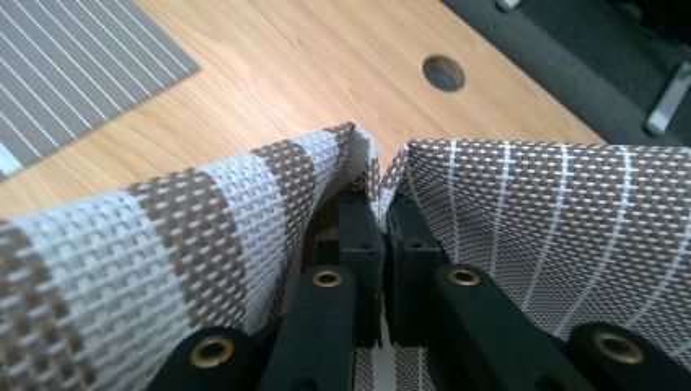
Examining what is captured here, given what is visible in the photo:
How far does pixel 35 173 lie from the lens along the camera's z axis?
25.4 centimetres

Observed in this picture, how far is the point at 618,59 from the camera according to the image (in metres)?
1.444

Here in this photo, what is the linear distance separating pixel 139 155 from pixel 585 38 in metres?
1.753

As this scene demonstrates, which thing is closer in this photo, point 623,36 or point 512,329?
point 512,329

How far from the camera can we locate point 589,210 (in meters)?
0.088

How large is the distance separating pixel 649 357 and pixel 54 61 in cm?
39.0

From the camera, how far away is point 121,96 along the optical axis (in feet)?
0.944

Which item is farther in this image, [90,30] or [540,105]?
[540,105]

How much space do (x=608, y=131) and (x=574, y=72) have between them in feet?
0.857

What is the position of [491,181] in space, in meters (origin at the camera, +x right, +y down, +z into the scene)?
(0.039, -0.004, 0.094)

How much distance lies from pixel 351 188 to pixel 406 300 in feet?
0.178

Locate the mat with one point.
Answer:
(528, 212)

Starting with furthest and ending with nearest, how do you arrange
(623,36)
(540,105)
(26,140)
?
(623,36)
(540,105)
(26,140)

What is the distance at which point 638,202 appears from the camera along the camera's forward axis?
3.32 inches

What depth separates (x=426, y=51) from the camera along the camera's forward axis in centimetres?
38.3

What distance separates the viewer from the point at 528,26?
138.8cm

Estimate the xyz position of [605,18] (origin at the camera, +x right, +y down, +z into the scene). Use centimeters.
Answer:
(113.2, -76.8, 152.8)

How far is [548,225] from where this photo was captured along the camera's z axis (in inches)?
3.65
